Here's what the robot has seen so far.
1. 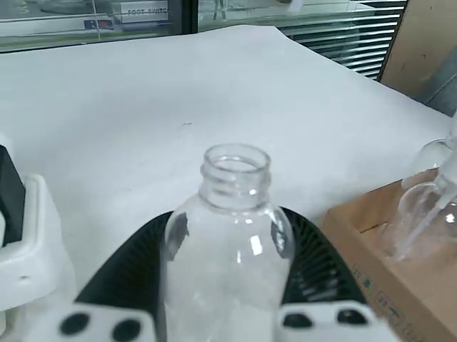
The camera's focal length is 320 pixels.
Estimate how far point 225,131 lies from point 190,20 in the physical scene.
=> 14.6 inches
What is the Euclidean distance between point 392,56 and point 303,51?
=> 18.3 inches
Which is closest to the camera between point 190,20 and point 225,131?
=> point 225,131
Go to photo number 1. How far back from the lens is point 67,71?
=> 17.7 inches
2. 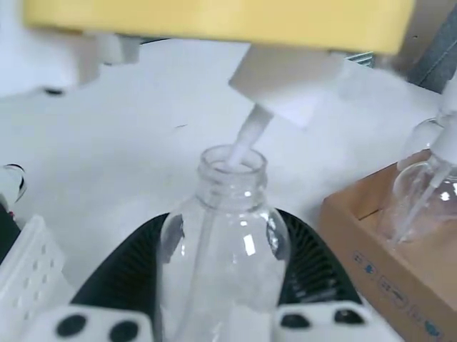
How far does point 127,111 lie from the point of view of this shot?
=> 16.0 inches
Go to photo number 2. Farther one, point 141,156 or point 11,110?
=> point 11,110
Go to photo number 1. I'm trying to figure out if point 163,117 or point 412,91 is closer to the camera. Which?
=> point 163,117
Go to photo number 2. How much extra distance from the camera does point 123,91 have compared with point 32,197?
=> 6.0 inches
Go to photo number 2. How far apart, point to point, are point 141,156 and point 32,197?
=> 4.2 inches
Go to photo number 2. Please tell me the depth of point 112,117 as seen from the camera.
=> 15.7 inches
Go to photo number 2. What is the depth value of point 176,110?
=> 16.2 inches
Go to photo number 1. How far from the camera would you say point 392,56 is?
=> 35.8 inches
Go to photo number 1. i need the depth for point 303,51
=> 23.2 inches
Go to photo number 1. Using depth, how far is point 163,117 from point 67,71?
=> 7.1 inches
